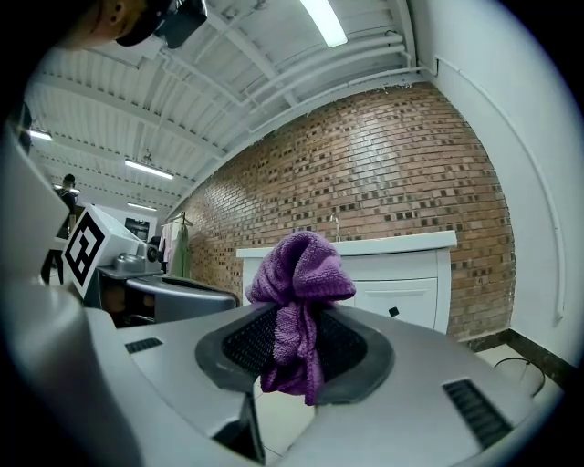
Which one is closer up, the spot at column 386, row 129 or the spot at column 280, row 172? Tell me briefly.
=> That's the spot at column 386, row 129.
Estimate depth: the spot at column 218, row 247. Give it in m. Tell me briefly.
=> Roughly 1.85 m from the viewpoint.
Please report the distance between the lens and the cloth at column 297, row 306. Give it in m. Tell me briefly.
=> About 0.10 m from the camera.
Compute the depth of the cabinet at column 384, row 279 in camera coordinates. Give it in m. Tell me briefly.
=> Looks like 0.42 m.
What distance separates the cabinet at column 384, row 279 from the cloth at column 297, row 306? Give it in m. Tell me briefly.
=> 0.45 m or so.
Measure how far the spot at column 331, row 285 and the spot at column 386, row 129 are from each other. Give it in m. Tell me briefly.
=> About 1.45 m, straight-line.
